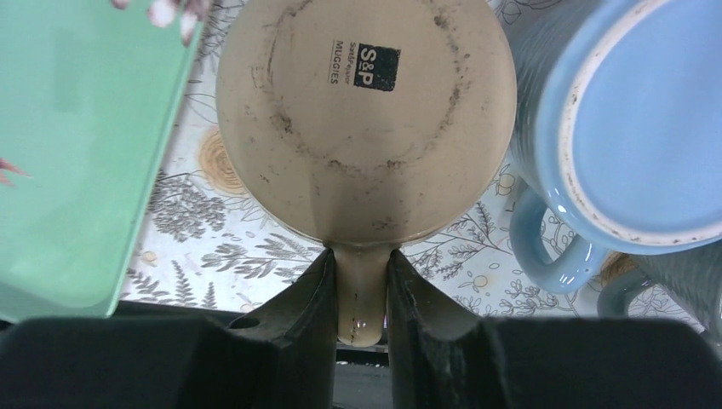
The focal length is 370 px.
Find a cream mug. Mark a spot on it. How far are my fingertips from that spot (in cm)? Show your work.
Where the fingertips would meet: at (362, 254), depth ~ 14.9 cm
Cream mug: at (367, 85), depth ~ 8.8 cm
Ahead = object depth - fingertip depth = 8.8 - 14.9 = -6.1 cm
Right of the fingertips ~ 0.1 cm
Down from the fingertips ~ -4.8 cm
Distance = sqrt(ahead**2 + right**2 + down**2) = sqrt((-6.1)**2 + 0.1**2 + (-4.8)**2) = 7.8 cm
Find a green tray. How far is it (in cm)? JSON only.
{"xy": [96, 67], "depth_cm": 19.5}
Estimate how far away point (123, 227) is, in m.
0.231
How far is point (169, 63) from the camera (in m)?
0.193
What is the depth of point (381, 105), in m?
0.089
